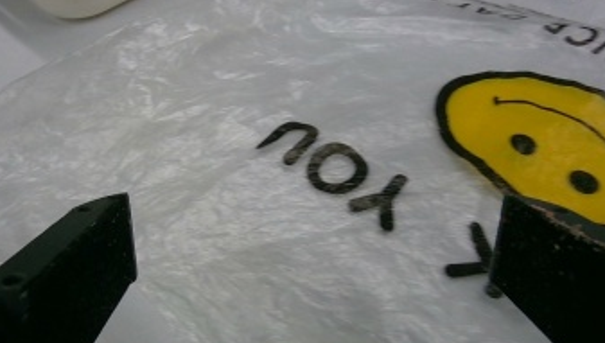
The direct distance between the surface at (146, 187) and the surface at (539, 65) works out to 21.3 cm.
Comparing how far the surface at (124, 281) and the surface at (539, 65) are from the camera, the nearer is the surface at (124, 281).
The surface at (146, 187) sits 17.0 cm from the camera.
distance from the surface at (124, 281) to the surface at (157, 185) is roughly 8.9 cm
